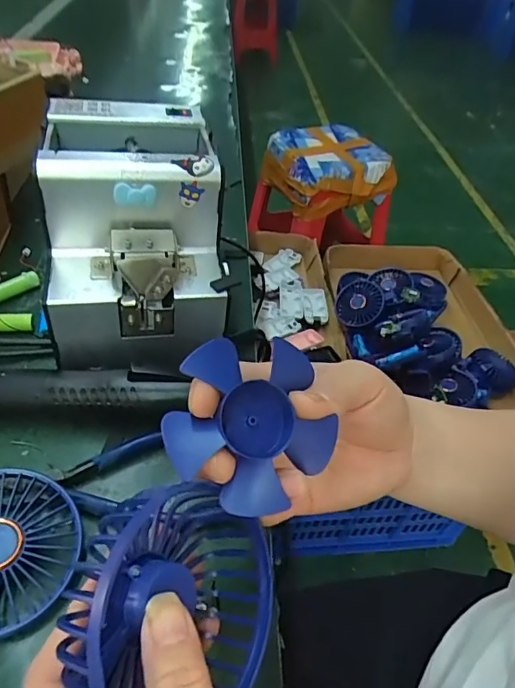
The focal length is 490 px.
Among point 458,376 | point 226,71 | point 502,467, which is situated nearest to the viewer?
point 502,467

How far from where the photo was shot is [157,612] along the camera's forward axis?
17.4 centimetres

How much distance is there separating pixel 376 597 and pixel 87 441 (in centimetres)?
33.5

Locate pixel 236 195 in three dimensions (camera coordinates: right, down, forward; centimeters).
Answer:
(-2.6, -18.7, 61.4)

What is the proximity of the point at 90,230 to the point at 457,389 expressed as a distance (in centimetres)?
61.5

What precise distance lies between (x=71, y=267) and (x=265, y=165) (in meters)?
1.113

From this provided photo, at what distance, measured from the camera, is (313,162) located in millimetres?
1235

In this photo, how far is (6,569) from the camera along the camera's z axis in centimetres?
26.1

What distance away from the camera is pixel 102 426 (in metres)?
0.347

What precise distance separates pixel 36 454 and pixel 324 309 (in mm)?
670

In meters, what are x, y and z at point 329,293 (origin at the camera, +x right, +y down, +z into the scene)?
(0.138, -0.096, 0.936)

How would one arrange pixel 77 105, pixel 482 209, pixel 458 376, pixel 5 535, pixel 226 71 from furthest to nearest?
pixel 482 209 > pixel 226 71 > pixel 458 376 > pixel 77 105 > pixel 5 535

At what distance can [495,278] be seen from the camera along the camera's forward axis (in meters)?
1.770

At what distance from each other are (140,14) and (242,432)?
6.965 ft

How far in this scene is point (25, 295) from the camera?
0.435 m

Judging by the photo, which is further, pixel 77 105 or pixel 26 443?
pixel 77 105

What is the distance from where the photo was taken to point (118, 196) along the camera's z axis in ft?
1.093

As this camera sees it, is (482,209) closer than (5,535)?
No

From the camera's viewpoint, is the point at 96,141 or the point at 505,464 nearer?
the point at 505,464

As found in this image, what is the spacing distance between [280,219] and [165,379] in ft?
4.224

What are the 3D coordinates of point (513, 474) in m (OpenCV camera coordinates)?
(0.166, 0.085, 0.315)

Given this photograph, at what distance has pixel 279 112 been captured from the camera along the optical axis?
2.513m

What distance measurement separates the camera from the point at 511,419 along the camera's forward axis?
0.335 m
